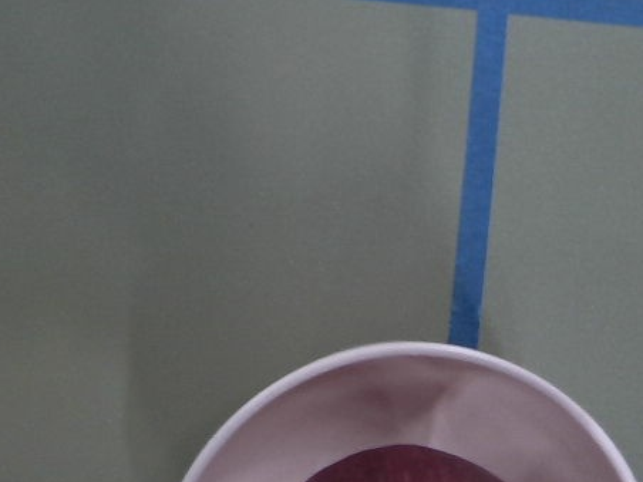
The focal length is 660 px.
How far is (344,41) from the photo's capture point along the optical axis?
0.21 m

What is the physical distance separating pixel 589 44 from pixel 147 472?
195 mm

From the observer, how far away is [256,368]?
0.21 m

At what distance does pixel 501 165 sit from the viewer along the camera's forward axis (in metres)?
0.21

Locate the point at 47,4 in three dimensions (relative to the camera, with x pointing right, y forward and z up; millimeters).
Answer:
(-85, 206, 73)

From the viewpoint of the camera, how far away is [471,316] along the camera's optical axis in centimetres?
21.0

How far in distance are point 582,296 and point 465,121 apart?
0.223 ft

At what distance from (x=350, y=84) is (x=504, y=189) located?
6.0 cm

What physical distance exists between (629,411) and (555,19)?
12.9cm

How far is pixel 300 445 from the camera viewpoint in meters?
0.20

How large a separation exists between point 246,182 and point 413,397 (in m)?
0.08

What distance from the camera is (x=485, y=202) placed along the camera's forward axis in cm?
20.8

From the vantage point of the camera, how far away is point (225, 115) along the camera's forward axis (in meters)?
0.21

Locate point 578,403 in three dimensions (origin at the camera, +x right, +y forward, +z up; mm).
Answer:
(83, 212, -52)

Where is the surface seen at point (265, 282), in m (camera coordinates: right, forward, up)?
(-0.018, 0.211, -0.013)

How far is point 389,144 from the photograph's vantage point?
0.681ft

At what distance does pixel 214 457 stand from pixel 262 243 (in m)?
0.07

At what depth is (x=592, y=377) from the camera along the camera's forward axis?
0.693ft
